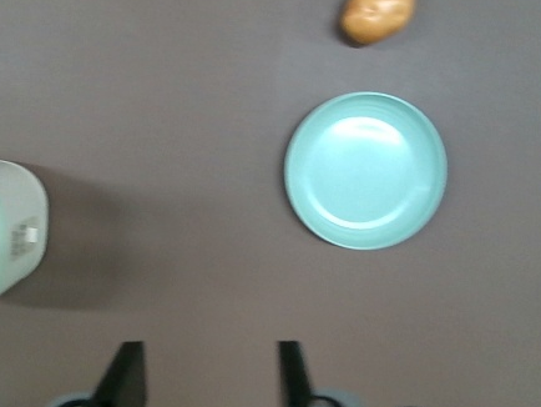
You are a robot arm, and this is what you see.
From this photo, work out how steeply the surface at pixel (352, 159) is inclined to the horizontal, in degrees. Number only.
1
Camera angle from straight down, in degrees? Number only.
9
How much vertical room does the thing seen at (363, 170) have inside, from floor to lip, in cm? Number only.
1.5
